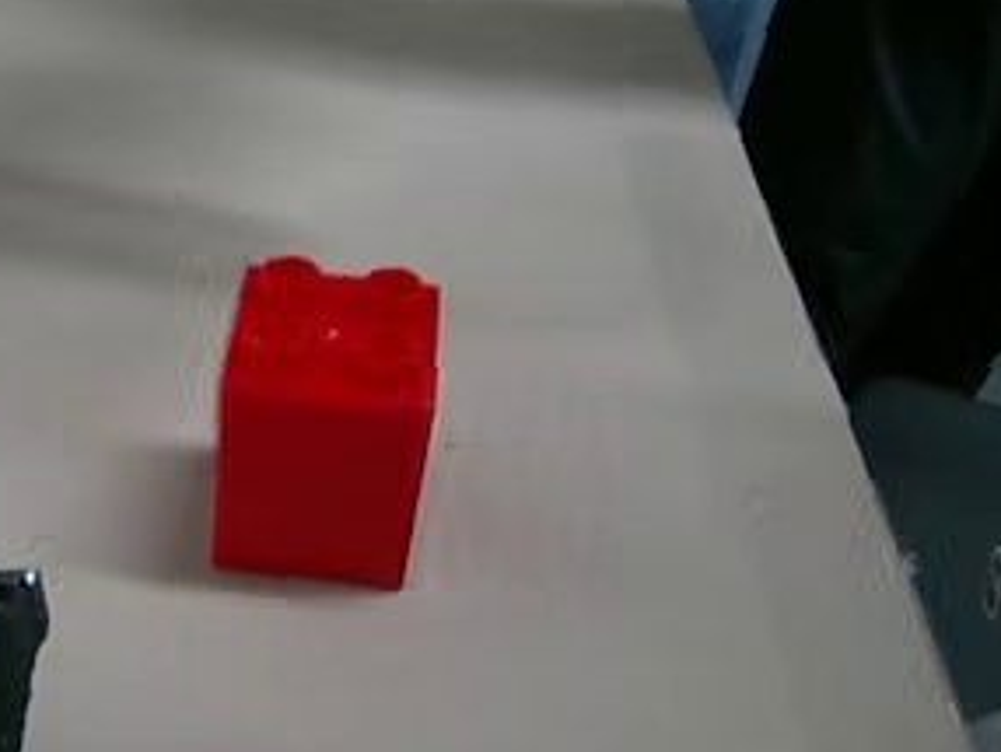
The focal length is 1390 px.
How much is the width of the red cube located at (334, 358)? 2.9 centimetres
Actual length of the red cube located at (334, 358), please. 4.5 centimetres
